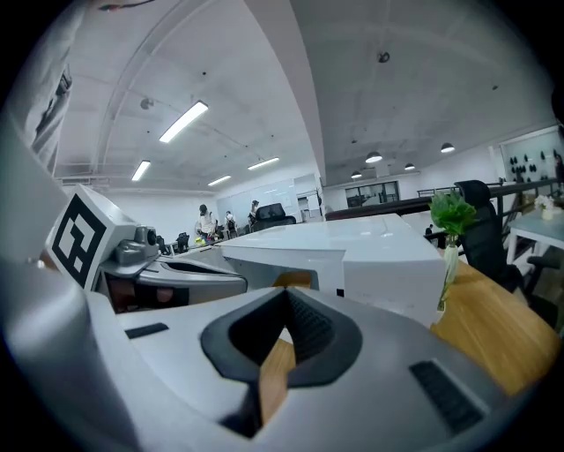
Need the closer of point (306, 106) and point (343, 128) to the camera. point (306, 106)
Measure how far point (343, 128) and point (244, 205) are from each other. 4.56 meters
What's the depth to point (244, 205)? 5.50 meters
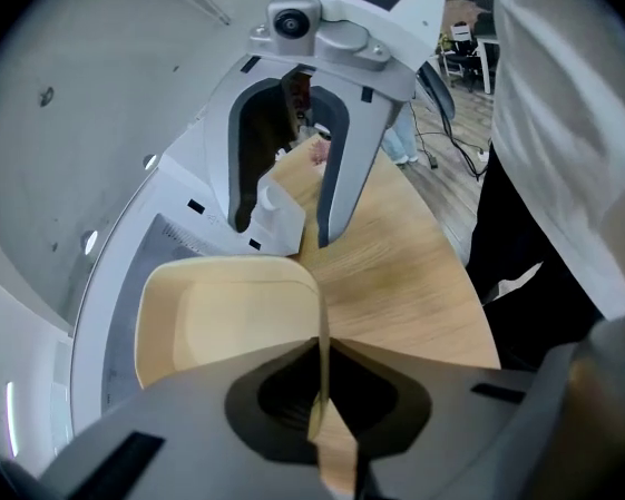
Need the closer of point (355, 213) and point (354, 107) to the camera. point (354, 107)
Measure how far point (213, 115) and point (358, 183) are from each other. 0.10 meters
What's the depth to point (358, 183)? 0.08 meters
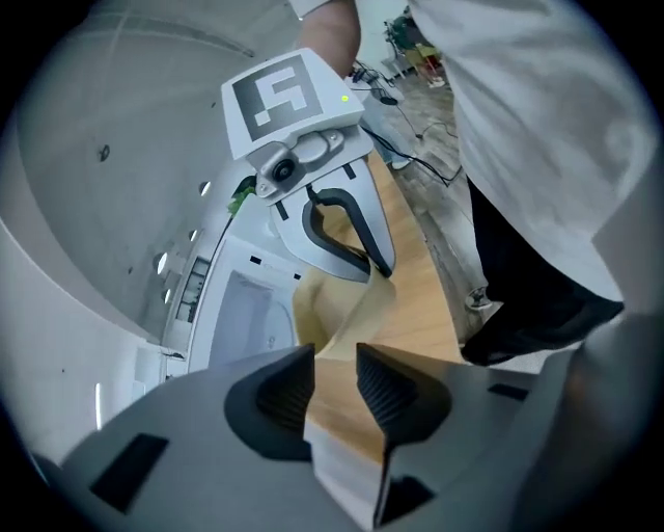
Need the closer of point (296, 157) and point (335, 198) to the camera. point (296, 157)
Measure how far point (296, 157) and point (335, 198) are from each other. 0.04 meters
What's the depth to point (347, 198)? 0.12 meters
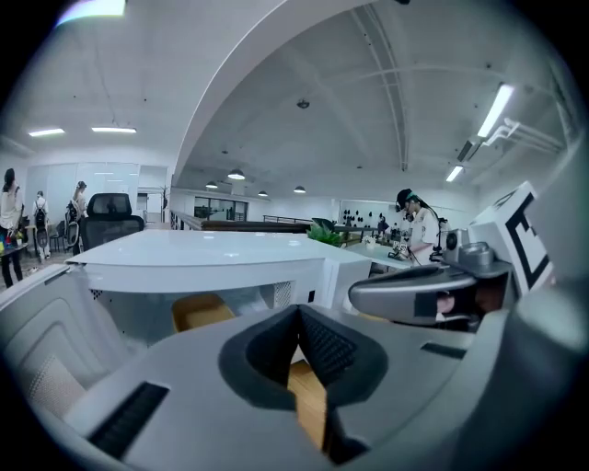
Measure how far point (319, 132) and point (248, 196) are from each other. 3.68 meters
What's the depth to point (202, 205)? 4.80 meters
